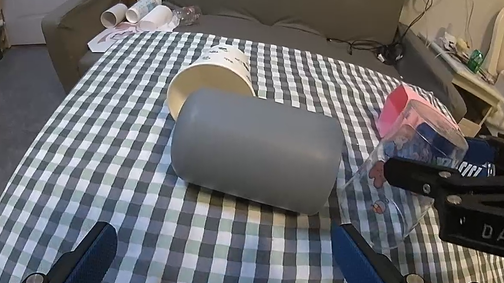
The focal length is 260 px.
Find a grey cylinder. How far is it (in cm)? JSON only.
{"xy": [267, 152], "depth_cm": 14.8}
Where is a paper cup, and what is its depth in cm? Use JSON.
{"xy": [148, 1], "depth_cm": 85.7}
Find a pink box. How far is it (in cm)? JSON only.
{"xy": [403, 94], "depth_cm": 23.3}
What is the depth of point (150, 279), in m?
0.144
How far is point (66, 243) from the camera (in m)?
0.149
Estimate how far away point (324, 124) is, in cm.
15.3
